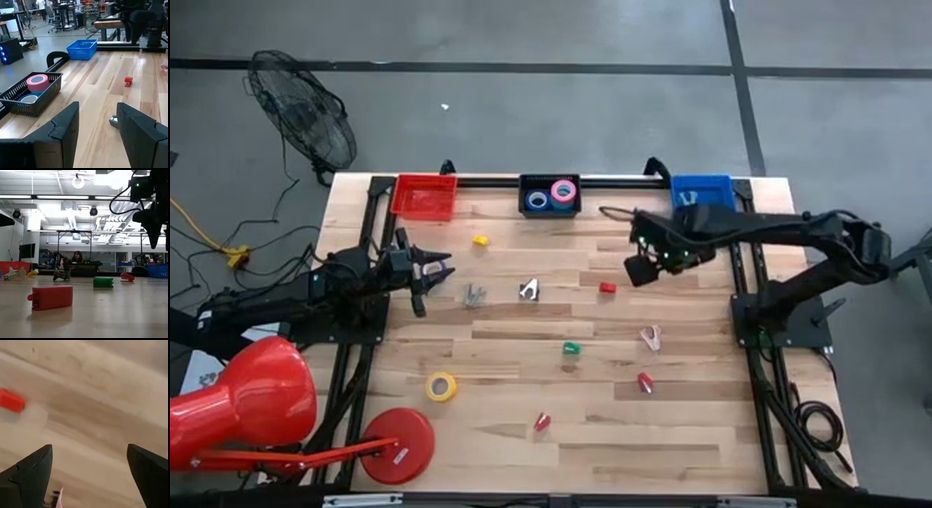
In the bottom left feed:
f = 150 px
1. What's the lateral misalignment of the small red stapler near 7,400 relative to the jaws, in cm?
Left by 9.5 centimetres.
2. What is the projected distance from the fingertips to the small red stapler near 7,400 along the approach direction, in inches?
Around 3.3 inches.
